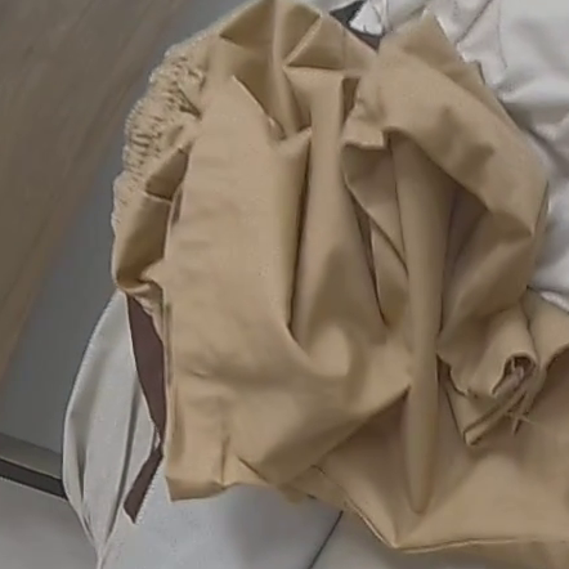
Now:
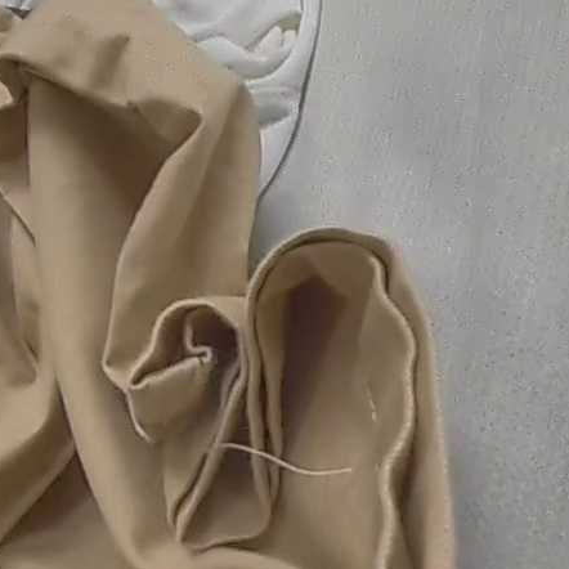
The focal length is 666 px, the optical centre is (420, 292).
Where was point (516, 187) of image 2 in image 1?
out of view
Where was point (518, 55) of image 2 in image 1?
out of view
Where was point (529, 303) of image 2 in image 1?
out of view
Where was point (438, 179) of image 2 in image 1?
out of view
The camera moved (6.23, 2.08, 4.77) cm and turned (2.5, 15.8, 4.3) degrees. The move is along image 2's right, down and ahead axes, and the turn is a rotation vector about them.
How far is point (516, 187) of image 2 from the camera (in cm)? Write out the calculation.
Match in image 1: out of view, so can't triangulate
Depth by eye: about 13.4 cm
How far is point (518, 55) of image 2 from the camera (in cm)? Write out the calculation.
Match in image 1: out of view, so can't triangulate
Depth by eye: about 14.8 cm
